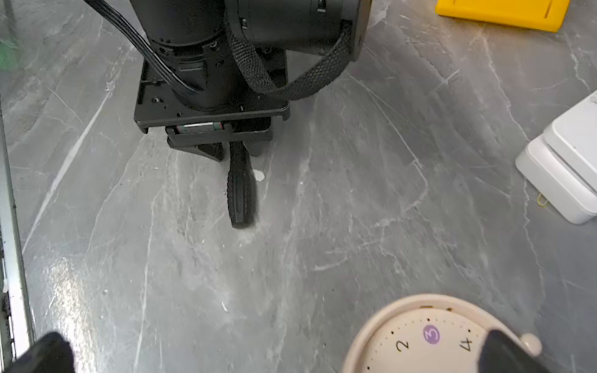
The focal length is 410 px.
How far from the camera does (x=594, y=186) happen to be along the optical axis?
319 mm

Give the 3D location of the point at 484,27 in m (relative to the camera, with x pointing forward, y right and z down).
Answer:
(0.444, 0.202, -0.165)

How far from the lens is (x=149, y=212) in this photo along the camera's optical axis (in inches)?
13.15

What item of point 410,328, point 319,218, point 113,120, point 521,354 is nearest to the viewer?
point 521,354

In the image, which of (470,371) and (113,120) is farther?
(113,120)

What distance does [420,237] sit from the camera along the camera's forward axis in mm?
343

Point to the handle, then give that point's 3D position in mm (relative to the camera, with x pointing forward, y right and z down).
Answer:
[241, 195], at (331, -46, 4)

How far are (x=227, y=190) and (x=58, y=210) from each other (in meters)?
0.141

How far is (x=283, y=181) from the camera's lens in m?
0.354

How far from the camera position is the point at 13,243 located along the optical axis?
315mm

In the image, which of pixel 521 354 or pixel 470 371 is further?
pixel 470 371

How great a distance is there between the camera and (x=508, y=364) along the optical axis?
0.088 m

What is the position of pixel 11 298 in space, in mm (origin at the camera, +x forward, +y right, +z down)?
(299, -212, 75)

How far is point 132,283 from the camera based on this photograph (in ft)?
1.019

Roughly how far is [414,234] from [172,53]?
0.229m

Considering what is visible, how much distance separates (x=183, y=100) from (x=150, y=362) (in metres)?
0.170

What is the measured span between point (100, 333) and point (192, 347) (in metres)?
0.066

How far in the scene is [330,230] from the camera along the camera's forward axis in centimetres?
33.9
